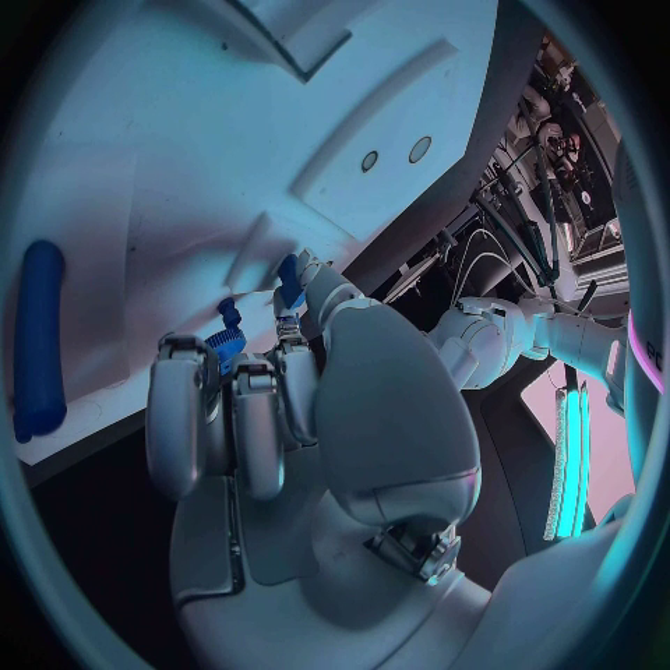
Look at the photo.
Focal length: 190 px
What is the distance between the camera and the spot at pixel column 415, row 140? 9.1 cm
From where the camera stands, is the spot at pixel column 194, row 233 or the spot at pixel column 295, row 286 closer? The spot at pixel column 194, row 233
Does the camera see the spot at pixel column 388, row 136 from a shorter distance than the spot at pixel column 334, row 210? Answer yes or no. Yes
Between the spot at pixel column 334, row 210 and the spot at pixel column 388, row 136, what's the distance? 5.1 cm
What's the distance to the spot at pixel column 279, row 200 from the camera position? 8.9 cm
